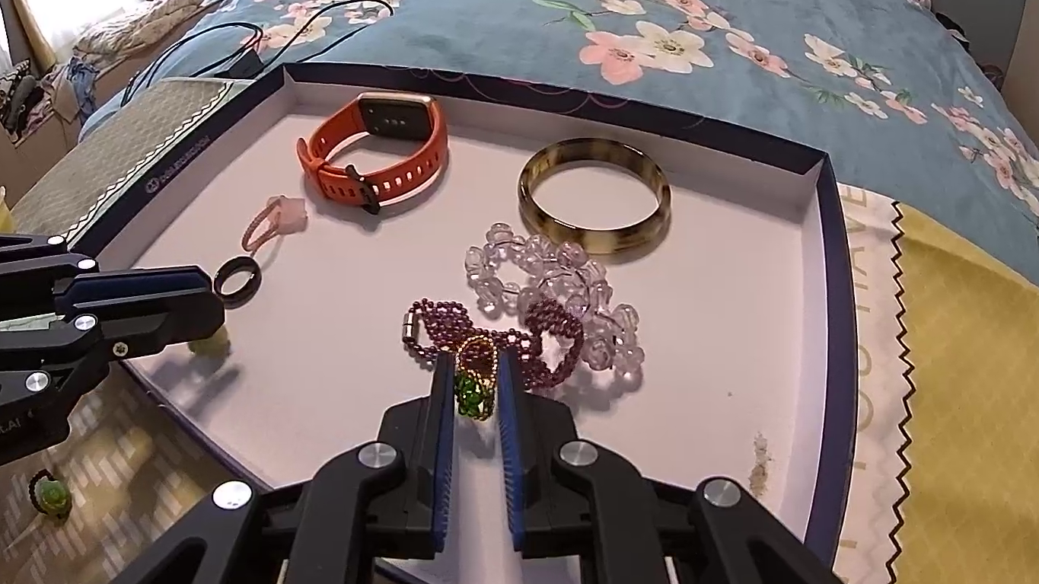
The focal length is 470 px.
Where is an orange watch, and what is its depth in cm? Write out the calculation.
Position in the image: (382, 114)
Edge pixels: (321, 190), (438, 106)
Size in pixels = √((438 - 321)² + (190 - 106)²) = 144 px
Real size ≈ 6.5 cm
Distance from the camera = focal length × real size / size in pixels = 470 × 6.5 / 144 = 21.2 cm
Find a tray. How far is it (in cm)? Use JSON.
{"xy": [745, 296], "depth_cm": 14.6}
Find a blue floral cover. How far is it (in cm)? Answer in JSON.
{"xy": [712, 1], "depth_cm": 55.9}
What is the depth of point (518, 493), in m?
0.073
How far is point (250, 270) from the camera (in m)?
0.181
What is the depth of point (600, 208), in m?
0.180
